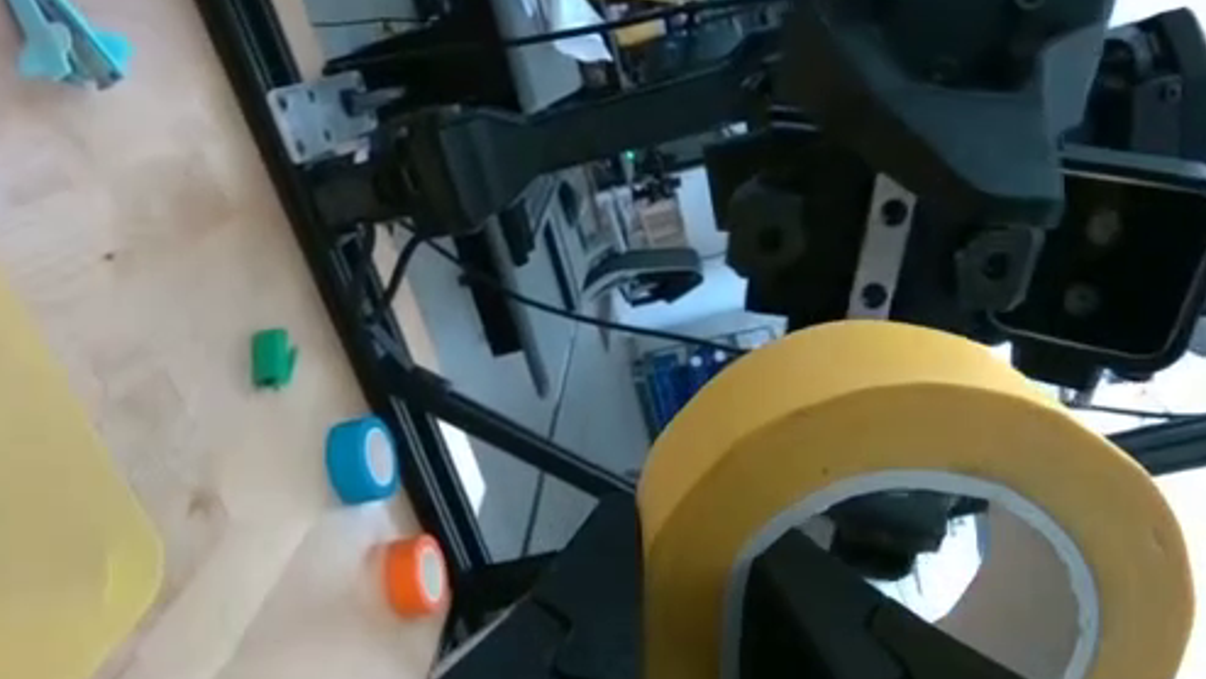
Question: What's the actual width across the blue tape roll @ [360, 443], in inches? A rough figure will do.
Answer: I'd say 2 in.

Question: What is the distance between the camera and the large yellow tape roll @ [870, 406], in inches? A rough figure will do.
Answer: It's 3 in away.

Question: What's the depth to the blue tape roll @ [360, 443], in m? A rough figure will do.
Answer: 0.55 m or so.

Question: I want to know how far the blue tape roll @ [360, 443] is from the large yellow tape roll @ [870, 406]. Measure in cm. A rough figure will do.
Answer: That's roughly 51 cm.

